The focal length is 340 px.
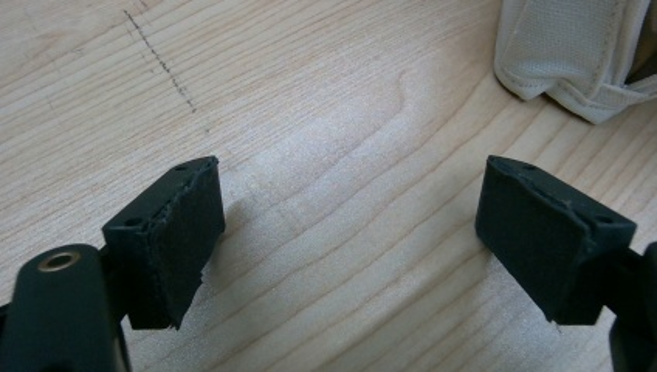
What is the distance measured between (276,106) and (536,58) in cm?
8.7

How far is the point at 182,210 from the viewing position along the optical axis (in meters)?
0.069

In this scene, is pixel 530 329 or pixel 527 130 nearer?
pixel 530 329

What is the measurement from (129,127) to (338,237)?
0.082m

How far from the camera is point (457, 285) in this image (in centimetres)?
9.6

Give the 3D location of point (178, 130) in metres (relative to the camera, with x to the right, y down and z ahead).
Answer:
(-0.052, -0.019, 0.116)

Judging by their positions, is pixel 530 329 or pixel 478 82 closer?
pixel 530 329

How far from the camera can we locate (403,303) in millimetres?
94

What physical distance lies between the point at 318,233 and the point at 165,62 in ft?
0.295

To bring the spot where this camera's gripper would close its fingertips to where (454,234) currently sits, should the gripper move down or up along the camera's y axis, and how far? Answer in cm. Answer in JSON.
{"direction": "down", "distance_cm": 1.9}

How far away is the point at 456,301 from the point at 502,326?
0.045 feet

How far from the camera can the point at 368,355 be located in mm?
88

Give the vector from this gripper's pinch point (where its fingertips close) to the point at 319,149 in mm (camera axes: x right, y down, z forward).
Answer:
(-8, -8, 6)

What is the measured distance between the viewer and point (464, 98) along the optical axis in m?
0.123

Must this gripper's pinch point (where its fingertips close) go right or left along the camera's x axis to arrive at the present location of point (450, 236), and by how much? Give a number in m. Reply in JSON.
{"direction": "right", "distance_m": 0.032}

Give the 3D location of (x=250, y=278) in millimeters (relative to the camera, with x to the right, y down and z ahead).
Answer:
(-22, 26, 96)

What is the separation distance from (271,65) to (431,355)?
0.111m

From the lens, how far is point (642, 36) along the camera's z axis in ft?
0.298

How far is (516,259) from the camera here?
7.7 centimetres

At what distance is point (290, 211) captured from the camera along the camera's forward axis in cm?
10.4

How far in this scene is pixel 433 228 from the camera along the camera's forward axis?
0.103 meters

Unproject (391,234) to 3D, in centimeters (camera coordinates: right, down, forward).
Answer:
(1.9, 1.5, 10.2)

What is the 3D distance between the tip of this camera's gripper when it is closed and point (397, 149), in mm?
21

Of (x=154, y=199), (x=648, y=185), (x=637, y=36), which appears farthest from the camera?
(x=648, y=185)

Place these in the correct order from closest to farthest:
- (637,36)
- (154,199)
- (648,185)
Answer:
(154,199), (637,36), (648,185)

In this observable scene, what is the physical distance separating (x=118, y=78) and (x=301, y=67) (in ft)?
0.225

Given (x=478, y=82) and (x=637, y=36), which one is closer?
(x=637, y=36)
